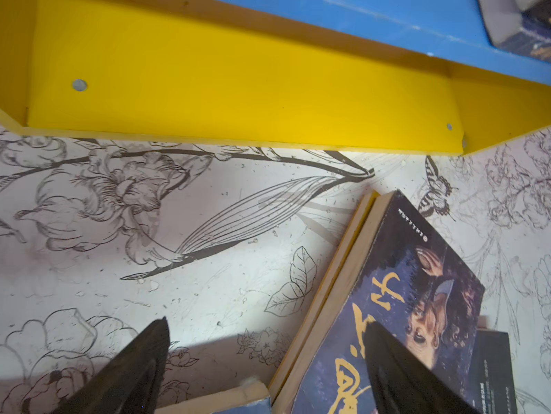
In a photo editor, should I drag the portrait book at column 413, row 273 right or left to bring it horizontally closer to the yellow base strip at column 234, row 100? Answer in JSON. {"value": "left"}
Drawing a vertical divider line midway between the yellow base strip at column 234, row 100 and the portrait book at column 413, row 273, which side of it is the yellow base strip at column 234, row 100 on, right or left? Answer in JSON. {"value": "left"}
